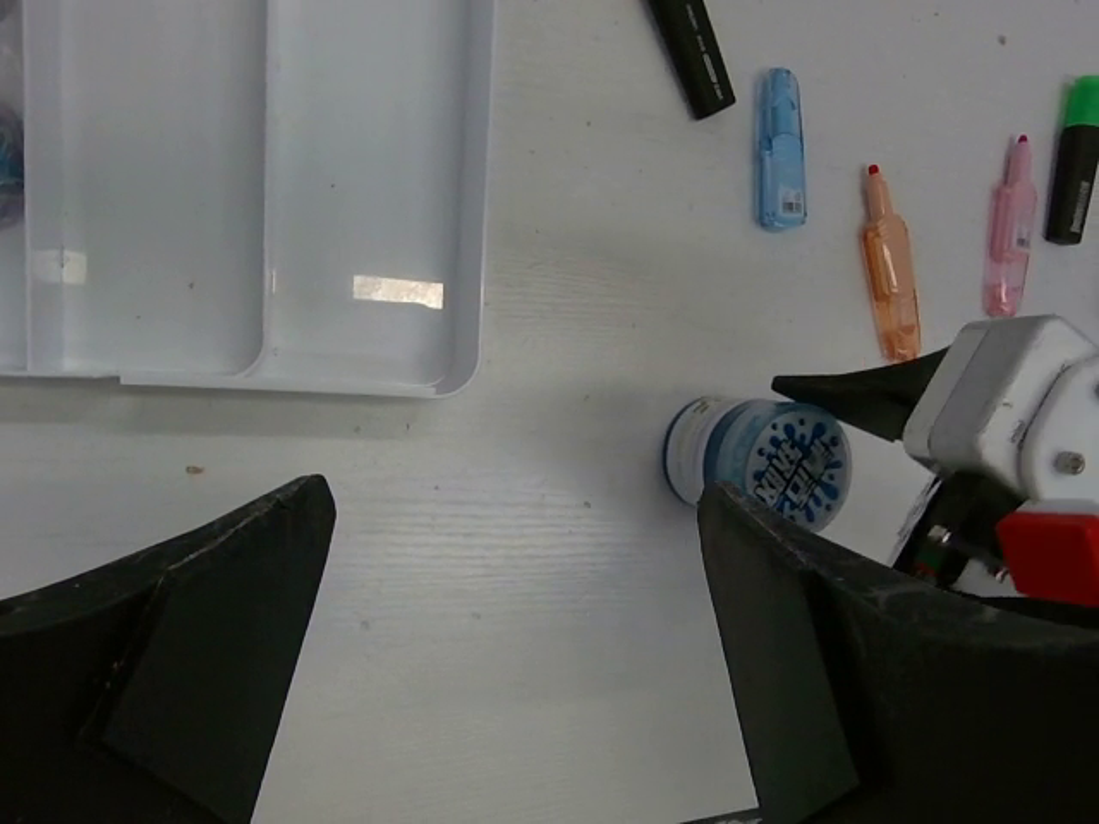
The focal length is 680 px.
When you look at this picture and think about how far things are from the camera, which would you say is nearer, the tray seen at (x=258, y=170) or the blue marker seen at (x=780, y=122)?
the tray
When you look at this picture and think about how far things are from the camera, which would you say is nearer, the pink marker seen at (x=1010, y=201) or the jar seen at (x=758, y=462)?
the jar
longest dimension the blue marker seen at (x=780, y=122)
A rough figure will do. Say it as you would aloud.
nine centimetres
